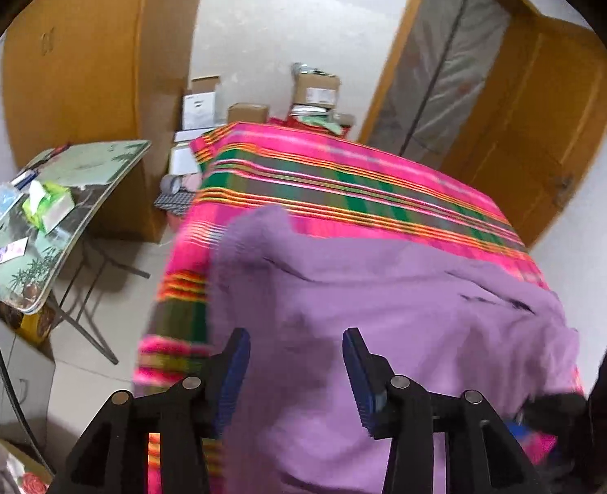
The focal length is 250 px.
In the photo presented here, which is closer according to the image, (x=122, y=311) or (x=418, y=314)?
(x=418, y=314)

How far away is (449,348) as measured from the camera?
20.2 cm

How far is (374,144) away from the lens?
1.51 m

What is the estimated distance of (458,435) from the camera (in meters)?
0.05

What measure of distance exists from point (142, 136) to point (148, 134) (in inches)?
1.99

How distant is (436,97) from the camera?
1224 millimetres

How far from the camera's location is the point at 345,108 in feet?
3.79

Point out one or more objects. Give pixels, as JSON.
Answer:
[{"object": "wooden door", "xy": [537, 122]}, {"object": "folding table", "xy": [78, 221]}, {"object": "purple garment", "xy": [381, 298]}, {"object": "wooden wardrobe", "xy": [79, 77]}]

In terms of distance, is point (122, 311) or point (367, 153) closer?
point (367, 153)

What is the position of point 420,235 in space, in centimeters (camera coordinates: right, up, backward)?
(18.0, 2.0, -35.7)

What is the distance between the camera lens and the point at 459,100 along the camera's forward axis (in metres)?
1.20

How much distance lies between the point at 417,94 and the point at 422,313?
1533 millimetres

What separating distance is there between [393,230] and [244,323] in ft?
0.82

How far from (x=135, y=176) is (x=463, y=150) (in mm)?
1866

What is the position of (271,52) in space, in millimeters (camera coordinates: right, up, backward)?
(-145, 945, -945)

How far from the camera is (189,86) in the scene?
1031 millimetres

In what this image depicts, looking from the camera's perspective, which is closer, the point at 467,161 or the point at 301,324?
the point at 301,324

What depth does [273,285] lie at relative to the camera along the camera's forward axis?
0.702 ft
